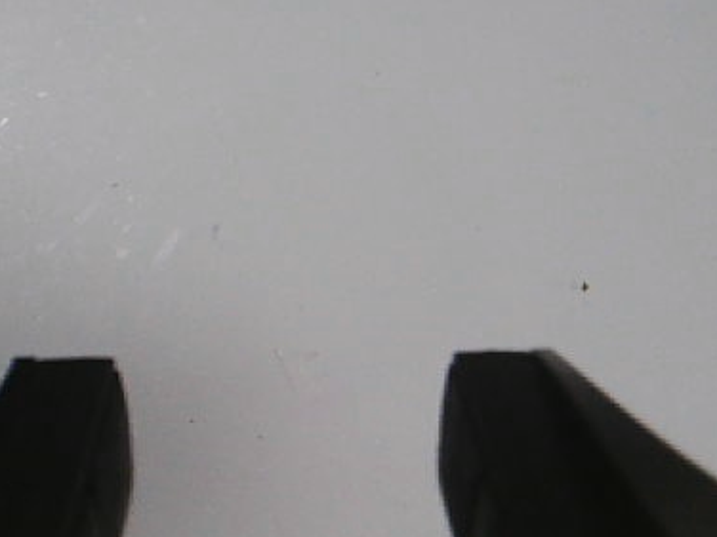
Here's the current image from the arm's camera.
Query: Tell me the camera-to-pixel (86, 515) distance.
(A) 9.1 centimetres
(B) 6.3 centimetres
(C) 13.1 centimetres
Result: (A)
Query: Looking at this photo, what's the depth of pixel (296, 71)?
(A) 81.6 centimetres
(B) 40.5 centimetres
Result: (B)
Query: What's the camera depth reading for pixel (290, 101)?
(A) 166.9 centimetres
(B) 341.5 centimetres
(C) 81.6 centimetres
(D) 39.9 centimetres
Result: (D)
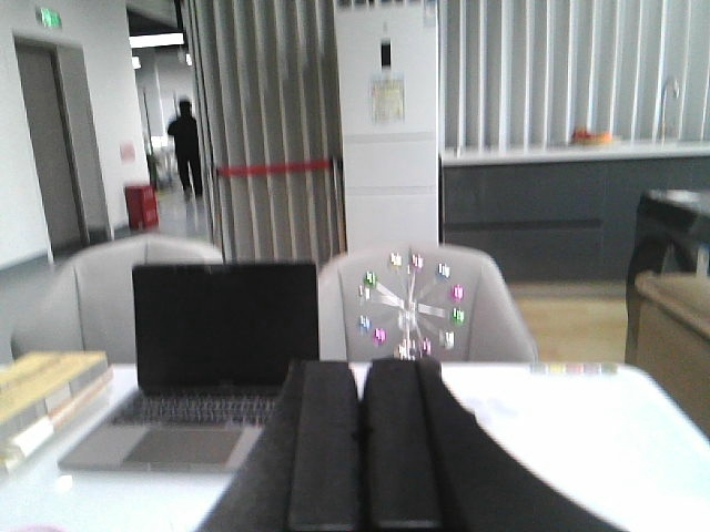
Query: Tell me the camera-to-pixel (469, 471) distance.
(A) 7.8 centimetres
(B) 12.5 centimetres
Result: (A)
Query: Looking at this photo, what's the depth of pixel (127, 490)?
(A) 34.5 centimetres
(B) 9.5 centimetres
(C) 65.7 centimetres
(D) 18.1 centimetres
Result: (C)
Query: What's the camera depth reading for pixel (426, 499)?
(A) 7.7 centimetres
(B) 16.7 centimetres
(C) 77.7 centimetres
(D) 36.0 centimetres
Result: (A)
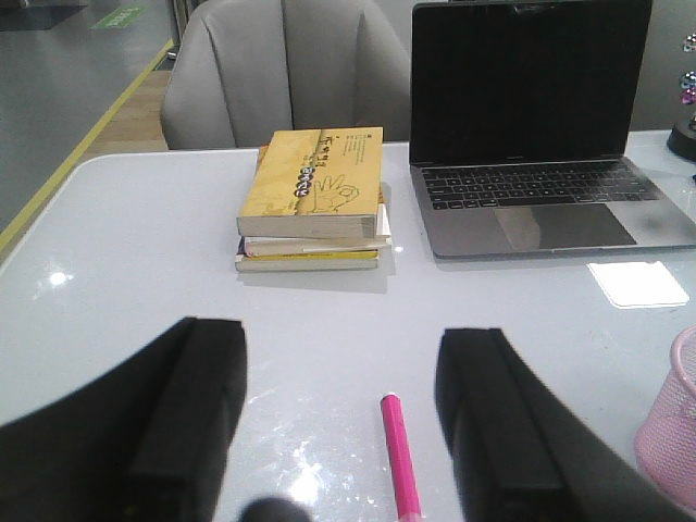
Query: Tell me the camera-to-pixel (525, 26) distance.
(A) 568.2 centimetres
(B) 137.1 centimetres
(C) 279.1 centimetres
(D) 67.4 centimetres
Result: (D)
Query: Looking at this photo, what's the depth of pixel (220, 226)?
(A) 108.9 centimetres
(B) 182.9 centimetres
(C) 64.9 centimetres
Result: (C)
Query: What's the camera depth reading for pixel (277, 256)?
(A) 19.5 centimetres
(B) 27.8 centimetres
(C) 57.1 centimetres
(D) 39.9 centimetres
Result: (C)
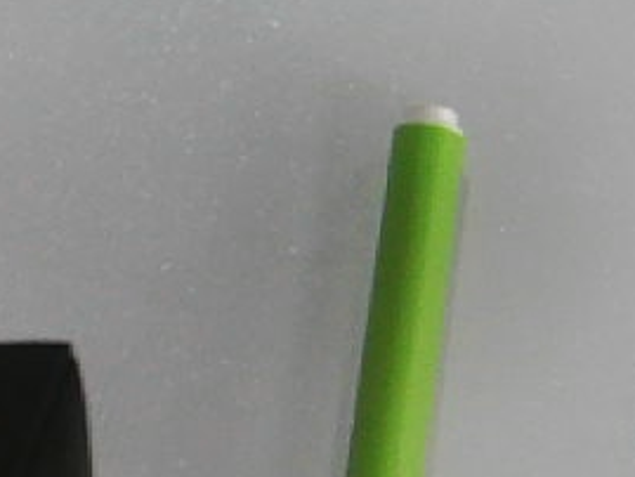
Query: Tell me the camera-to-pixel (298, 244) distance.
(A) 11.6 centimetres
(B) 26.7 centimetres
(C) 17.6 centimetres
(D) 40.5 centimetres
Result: (B)
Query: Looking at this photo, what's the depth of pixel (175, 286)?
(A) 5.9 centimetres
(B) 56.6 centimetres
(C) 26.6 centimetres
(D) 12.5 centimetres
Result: (C)
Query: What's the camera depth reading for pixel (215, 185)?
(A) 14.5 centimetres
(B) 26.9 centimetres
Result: (B)
